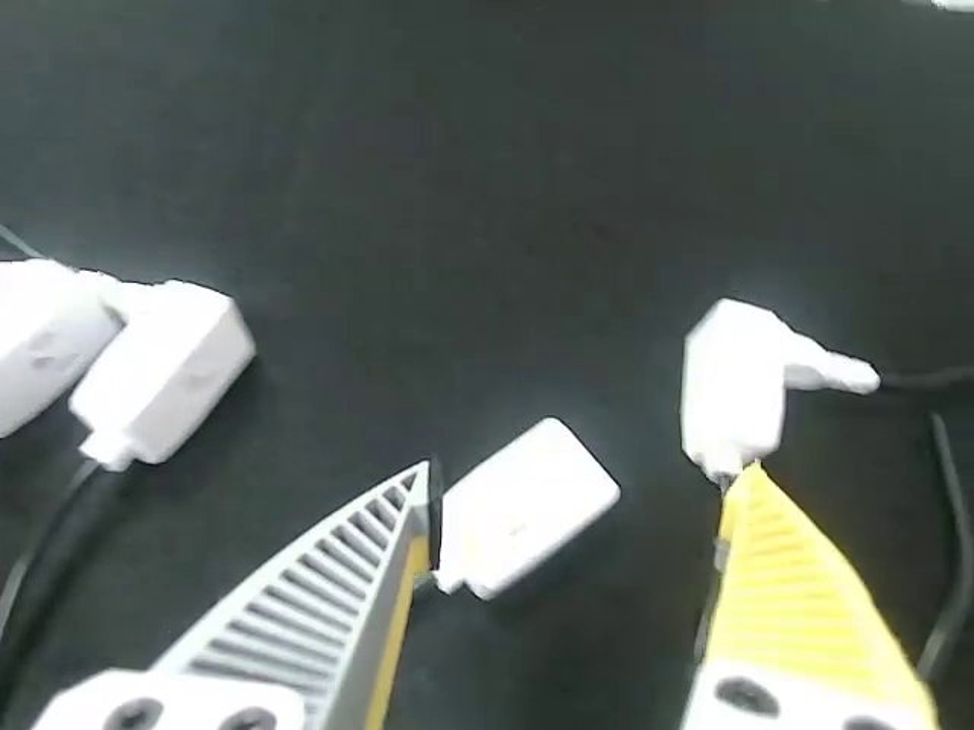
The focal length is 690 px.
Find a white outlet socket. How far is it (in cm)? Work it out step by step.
Position in the image: (525, 510)
Edges: (435, 573), (588, 452)
Span in pixels = √((588 - 435)² + (573 - 452)²) = 195 px
Physical span ≈ 5.7 cm
Distance = focal length · physical span / span in pixels = 690 · 5.7 / 195 = 20.2 cm
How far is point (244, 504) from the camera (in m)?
0.207
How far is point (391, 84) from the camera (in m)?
0.307
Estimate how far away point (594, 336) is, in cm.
25.2
